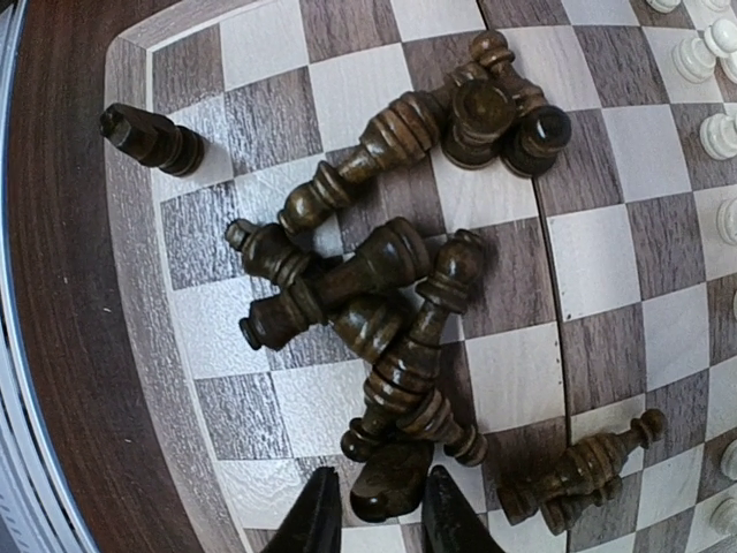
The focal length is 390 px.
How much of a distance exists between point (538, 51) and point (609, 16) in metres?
0.04

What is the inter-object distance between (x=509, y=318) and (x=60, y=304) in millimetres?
203

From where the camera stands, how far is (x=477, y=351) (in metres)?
0.11

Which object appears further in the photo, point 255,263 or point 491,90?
point 255,263

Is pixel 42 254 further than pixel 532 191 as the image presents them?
Yes

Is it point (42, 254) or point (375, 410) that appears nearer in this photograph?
point (375, 410)

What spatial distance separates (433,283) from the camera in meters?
0.10

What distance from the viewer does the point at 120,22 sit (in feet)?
0.47

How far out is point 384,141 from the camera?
0.09 meters

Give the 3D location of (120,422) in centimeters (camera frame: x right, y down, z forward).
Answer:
(-12.3, 7.2, 15.2)

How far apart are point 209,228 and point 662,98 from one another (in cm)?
15.7

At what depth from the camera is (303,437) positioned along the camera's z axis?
0.12 meters

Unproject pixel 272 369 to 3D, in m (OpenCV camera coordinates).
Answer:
(-0.031, 0.029, 0.116)

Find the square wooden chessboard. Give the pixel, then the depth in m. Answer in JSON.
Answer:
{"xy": [514, 375], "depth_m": 0.107}

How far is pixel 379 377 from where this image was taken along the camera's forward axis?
0.314 ft

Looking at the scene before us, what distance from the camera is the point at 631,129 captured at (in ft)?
0.33

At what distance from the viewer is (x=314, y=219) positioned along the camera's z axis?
0.10 metres

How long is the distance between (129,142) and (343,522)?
0.13 m
